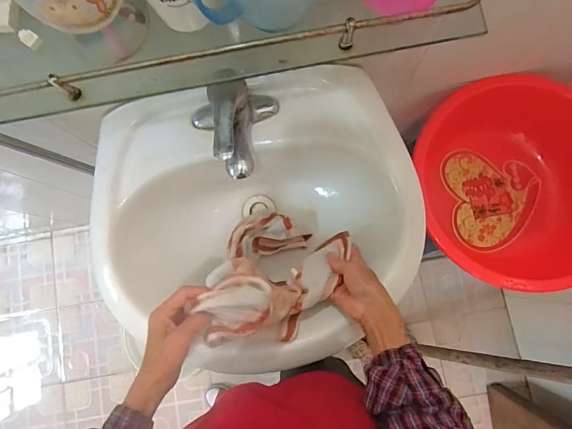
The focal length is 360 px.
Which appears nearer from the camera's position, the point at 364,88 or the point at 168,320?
the point at 168,320

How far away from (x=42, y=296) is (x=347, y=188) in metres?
1.169

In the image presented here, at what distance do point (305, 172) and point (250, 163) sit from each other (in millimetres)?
125

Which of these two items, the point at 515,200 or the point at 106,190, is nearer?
the point at 106,190

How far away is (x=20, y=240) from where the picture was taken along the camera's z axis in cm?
123.7

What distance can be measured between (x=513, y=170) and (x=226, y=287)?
2.242ft

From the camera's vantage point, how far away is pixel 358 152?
529mm

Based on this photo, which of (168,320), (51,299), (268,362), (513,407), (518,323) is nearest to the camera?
(168,320)

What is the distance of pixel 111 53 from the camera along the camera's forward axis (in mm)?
319

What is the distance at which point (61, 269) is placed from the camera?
1.210 m

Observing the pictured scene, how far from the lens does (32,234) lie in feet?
4.017

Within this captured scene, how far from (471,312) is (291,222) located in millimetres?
846

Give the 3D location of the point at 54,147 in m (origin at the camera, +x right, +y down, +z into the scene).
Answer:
(-0.466, -0.134, 0.721)

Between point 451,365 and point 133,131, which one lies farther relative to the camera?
point 451,365

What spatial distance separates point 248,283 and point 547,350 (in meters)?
1.006

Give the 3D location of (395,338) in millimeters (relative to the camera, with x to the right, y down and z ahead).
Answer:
(127, 144, 415)

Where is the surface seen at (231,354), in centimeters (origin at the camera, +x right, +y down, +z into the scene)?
(-7.6, 19.3, 49.3)

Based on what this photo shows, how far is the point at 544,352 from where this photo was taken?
1.008 metres

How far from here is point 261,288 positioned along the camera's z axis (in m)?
0.413

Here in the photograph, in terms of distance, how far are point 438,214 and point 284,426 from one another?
1.952 ft

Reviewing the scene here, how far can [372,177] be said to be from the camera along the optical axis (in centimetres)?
52.9

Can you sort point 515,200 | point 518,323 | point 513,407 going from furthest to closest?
point 518,323
point 513,407
point 515,200

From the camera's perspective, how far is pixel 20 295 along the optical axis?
3.939 ft
